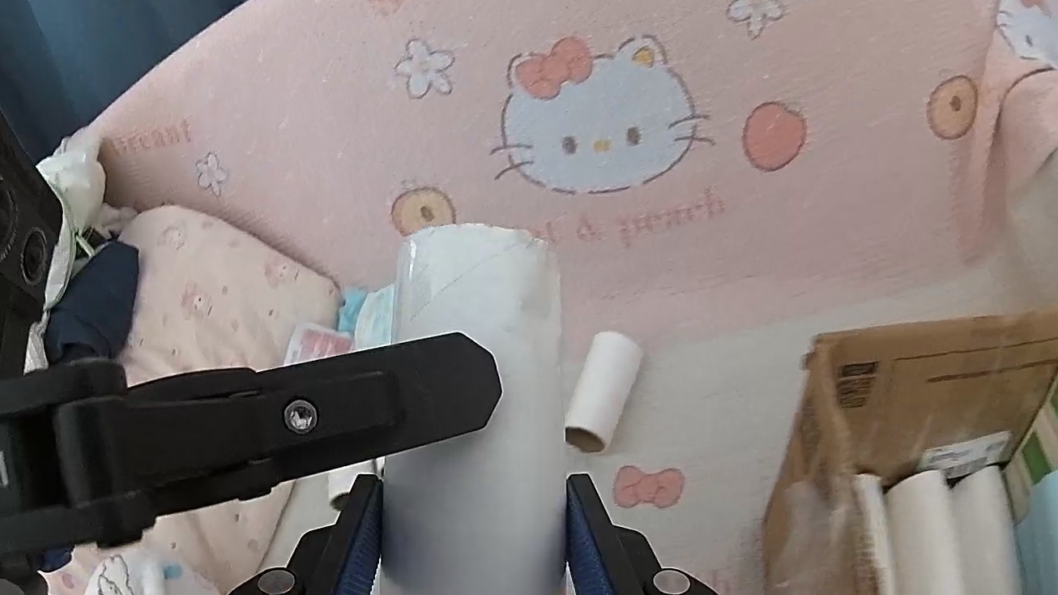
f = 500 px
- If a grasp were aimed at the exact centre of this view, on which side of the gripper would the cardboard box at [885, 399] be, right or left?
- right
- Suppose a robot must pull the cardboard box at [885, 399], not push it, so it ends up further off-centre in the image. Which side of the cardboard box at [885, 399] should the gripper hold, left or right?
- right
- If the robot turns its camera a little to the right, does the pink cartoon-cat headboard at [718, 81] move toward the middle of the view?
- yes
